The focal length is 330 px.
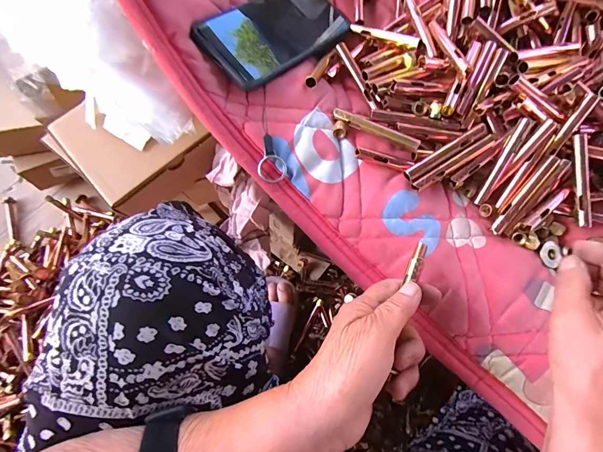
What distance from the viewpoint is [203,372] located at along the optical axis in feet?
0.768

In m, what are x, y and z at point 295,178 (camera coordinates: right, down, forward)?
(-0.004, -0.043, 0.298)

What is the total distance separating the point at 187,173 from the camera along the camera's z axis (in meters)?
0.429

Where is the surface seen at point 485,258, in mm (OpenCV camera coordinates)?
(163, 29, 285)

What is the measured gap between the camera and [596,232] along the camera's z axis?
29.5 centimetres

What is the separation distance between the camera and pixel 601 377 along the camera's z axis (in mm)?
181

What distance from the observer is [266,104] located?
301 millimetres

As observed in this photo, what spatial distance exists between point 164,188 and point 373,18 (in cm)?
31.8

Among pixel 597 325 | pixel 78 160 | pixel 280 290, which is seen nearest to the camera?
pixel 597 325

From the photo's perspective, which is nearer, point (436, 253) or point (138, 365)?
point (138, 365)

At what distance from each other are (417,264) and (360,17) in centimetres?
28.0

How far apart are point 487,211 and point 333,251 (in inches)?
5.91

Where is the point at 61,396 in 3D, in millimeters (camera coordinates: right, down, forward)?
(-146, 104, 220)

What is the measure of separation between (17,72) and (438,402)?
2.518ft

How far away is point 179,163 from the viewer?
39.9 cm

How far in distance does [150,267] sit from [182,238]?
0.094 ft

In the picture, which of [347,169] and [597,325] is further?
[347,169]

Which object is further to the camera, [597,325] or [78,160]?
[78,160]

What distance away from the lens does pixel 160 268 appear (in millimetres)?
215

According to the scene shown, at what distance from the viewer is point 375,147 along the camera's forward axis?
307mm

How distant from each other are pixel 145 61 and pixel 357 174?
0.680 ft

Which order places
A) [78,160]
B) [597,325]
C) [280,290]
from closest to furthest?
[597,325], [78,160], [280,290]

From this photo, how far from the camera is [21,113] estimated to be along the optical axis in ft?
2.234
